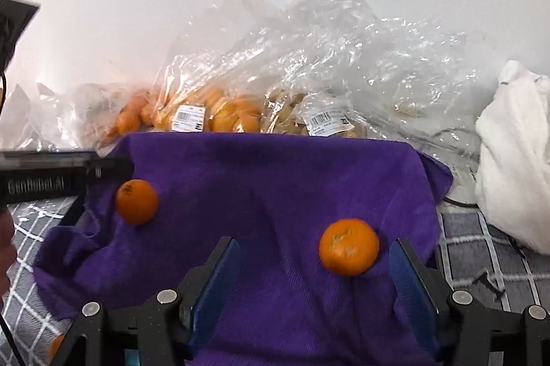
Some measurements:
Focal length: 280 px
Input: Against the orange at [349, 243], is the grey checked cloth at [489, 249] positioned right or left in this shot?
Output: right
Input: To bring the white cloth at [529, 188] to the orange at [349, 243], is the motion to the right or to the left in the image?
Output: left
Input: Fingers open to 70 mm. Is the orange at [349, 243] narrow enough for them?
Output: yes
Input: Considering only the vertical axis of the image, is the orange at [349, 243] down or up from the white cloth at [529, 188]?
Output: down
